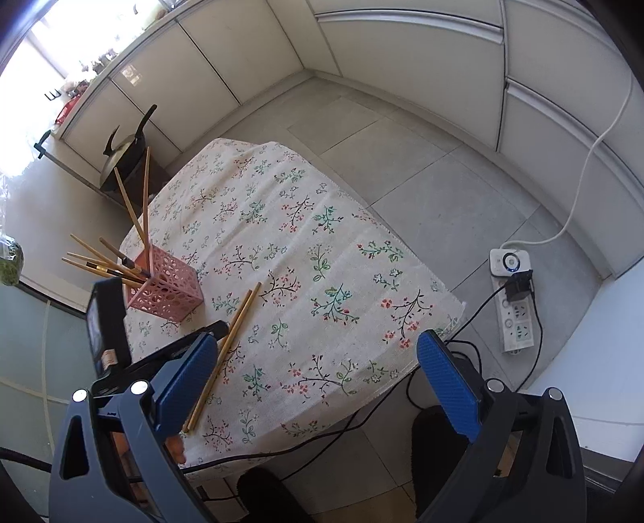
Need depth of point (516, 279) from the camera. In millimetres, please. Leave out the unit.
335
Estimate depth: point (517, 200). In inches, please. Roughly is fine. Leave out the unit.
19
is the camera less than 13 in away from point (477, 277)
No.
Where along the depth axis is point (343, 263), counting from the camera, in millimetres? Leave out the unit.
285
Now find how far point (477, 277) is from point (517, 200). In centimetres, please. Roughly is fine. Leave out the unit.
26
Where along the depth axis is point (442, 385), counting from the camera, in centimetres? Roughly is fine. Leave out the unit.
8
